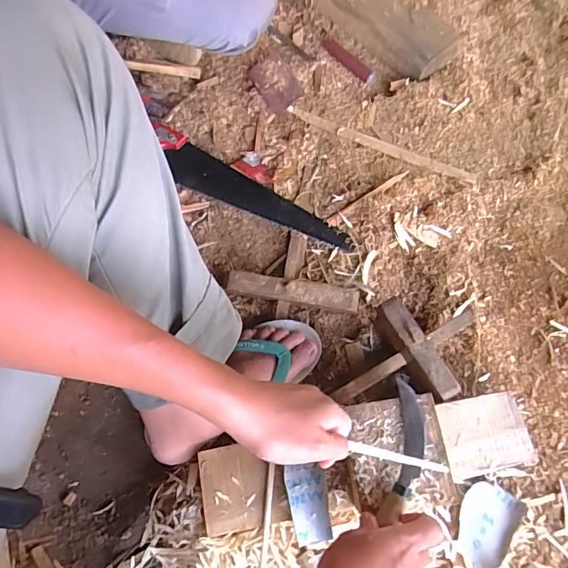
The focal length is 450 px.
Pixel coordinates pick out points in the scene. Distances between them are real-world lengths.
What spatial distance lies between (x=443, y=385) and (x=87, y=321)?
17.57 inches

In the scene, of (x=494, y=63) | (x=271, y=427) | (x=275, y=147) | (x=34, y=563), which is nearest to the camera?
(x=271, y=427)

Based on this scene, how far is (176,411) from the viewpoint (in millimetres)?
514

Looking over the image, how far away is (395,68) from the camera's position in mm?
851

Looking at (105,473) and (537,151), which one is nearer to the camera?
(105,473)

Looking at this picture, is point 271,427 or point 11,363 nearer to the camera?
point 11,363

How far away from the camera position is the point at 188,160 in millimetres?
745

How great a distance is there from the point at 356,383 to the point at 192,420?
223 mm

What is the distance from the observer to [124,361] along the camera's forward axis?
0.30 meters

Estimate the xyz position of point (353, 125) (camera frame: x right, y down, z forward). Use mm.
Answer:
(121, -275, 786)

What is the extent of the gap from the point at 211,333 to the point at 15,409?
200 millimetres

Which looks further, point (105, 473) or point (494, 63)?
point (494, 63)

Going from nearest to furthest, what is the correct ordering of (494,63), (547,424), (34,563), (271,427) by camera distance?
(271,427), (34,563), (547,424), (494,63)

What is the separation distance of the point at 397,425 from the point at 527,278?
0.35m

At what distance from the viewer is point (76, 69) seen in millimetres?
312

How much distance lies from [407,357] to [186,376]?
38.7cm

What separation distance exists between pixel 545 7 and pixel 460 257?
2.000 feet

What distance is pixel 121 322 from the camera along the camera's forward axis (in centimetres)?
30.2

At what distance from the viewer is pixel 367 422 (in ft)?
1.64

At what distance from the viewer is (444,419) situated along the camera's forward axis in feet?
1.85

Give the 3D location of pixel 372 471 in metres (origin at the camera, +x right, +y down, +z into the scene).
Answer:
(0.096, 0.202, 0.485)

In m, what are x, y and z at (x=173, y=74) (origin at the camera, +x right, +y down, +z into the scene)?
(-0.200, -0.379, 0.819)

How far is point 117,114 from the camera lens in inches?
13.65
